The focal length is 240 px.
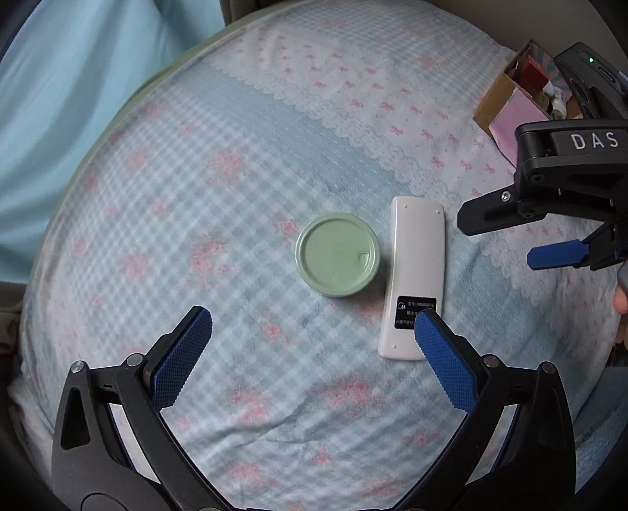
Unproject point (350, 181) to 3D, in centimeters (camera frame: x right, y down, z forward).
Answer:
(3.7, -6.1, 24.8)

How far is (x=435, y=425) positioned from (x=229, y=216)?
0.318 m

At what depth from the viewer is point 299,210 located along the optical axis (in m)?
0.242

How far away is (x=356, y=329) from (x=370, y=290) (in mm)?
38

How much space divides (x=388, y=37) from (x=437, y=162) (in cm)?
28.1

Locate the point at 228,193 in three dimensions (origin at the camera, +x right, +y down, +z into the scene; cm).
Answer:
(-9.5, -5.1, 24.9)

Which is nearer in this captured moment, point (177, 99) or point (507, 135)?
point (507, 135)

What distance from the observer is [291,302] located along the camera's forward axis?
220 millimetres

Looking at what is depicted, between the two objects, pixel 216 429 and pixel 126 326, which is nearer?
pixel 216 429

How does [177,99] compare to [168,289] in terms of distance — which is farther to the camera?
[177,99]

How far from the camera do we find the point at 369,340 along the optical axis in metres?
0.208

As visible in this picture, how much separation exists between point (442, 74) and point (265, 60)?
0.927ft

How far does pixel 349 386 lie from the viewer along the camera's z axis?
0.645 ft

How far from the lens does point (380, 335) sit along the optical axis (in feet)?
0.671

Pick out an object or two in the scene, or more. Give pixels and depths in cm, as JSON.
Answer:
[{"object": "bed", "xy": [243, 130], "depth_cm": 27.0}, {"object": "green-lidded jar", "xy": [338, 254], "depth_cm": 19.4}]

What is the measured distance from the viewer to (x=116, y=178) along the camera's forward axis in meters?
0.269

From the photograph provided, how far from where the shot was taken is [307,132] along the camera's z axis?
0.263 meters

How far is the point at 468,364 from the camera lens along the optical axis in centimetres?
6.4
